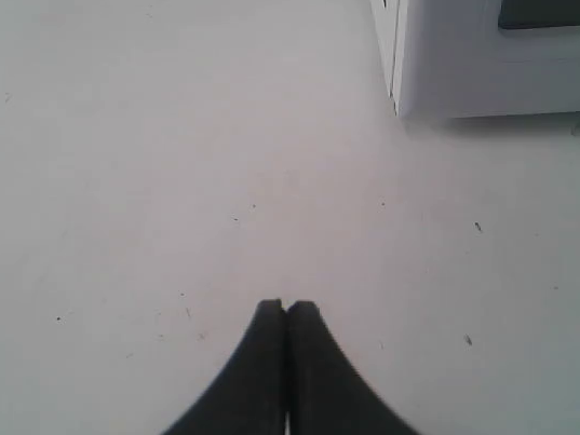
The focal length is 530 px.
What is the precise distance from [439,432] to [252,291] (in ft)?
0.371

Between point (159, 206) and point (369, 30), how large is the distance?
28.3 centimetres

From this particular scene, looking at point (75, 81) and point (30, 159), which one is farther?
point (75, 81)

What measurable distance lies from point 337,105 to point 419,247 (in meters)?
0.158

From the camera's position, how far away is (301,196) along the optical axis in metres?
0.342

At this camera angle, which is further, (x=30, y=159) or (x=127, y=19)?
(x=127, y=19)

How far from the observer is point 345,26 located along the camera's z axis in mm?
512

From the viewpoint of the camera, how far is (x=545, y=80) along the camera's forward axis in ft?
1.095

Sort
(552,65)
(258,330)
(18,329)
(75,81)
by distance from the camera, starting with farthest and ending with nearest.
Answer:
(75,81), (552,65), (18,329), (258,330)

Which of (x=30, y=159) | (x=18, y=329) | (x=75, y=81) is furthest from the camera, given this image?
(x=75, y=81)

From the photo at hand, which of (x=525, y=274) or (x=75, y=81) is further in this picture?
(x=75, y=81)

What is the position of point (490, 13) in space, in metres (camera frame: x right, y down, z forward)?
(0.113, -0.115, 0.299)

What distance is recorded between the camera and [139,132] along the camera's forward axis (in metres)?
0.406

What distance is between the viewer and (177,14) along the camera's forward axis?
22.07 inches

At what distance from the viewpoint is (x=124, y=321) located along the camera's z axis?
280 mm

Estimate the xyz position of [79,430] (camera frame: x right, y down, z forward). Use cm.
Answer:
(-9.3, 9.4, 23.9)

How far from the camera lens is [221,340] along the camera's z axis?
0.880 ft

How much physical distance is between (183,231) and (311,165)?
10.0 centimetres

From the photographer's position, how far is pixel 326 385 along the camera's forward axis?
0.270 feet

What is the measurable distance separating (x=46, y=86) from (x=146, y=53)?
0.094 m

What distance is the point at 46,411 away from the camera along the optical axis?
0.246 metres

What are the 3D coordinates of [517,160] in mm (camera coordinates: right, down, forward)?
(150, -38, 354)

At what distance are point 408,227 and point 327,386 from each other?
0.245 metres
